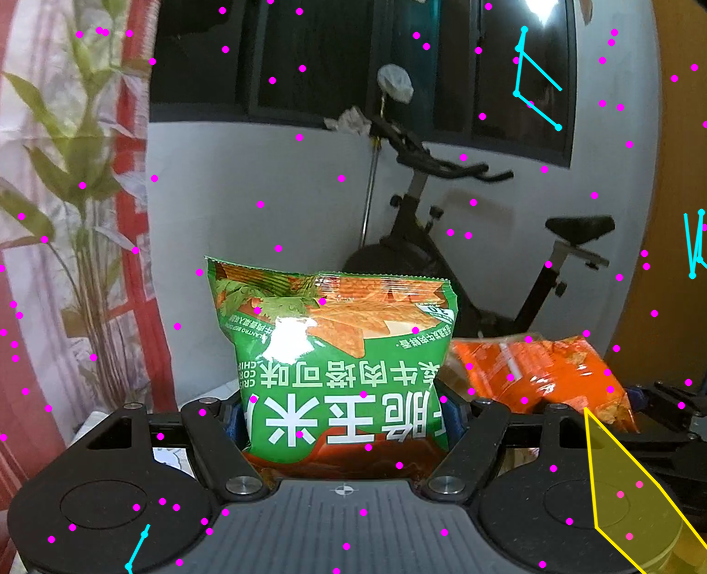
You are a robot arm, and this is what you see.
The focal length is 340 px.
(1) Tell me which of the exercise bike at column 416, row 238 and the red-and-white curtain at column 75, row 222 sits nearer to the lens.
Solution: the red-and-white curtain
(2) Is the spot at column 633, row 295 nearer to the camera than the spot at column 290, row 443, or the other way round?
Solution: the spot at column 290, row 443
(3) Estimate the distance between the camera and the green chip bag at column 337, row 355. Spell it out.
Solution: eleven centimetres
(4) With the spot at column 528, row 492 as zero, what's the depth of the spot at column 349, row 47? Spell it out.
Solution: one hundred thirty-eight centimetres
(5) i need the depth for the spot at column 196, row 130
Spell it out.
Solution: ninety centimetres
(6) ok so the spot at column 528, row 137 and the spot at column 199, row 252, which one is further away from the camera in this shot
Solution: the spot at column 528, row 137
